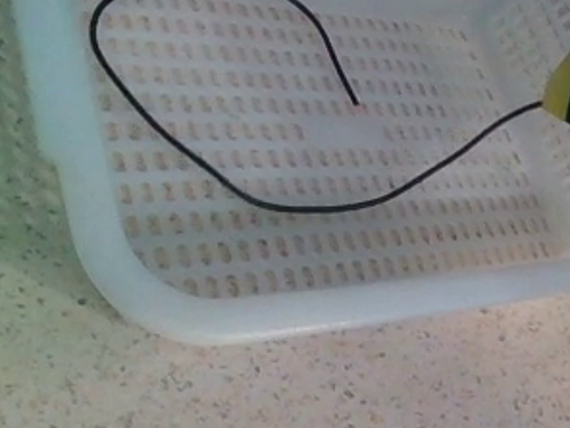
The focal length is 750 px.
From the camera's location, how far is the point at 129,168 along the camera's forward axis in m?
0.343

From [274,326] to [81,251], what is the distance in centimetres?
5.6

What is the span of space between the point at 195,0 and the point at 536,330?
0.841 feet

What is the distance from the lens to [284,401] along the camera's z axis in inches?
12.73

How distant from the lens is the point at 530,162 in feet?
1.510

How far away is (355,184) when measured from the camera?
1.280 ft

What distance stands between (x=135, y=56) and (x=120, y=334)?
0.140 meters

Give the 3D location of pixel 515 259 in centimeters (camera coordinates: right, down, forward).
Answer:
(13.1, 2.6, 41.5)

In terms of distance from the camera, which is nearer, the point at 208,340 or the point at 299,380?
the point at 208,340

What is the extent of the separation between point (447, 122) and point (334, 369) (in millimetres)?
179

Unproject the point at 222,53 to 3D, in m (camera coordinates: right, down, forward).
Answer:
(-0.031, -0.083, 0.395)

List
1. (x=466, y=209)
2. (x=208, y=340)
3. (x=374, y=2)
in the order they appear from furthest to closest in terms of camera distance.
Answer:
1. (x=374, y=2)
2. (x=466, y=209)
3. (x=208, y=340)

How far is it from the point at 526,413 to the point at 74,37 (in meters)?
0.278

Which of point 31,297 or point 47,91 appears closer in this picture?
point 47,91

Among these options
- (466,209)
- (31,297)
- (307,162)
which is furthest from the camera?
(466,209)

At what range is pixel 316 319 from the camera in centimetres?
22.5

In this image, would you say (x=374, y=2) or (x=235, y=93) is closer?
(x=235, y=93)

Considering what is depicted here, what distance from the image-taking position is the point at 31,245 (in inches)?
12.32

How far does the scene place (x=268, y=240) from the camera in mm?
352

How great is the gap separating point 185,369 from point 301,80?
17.4cm

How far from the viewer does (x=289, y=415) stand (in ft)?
1.053

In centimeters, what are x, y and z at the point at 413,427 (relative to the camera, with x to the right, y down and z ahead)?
(6.0, 9.9, 34.2)

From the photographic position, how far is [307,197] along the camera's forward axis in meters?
0.373
